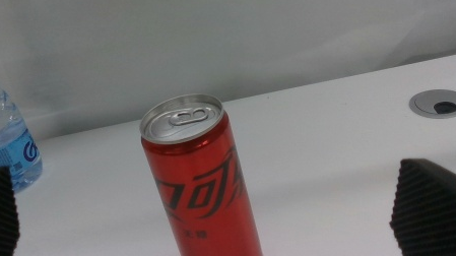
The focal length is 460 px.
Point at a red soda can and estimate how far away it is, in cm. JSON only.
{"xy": [200, 175], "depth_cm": 26.0}
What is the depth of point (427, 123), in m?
0.460
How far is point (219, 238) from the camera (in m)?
0.281
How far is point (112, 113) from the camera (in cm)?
63.7
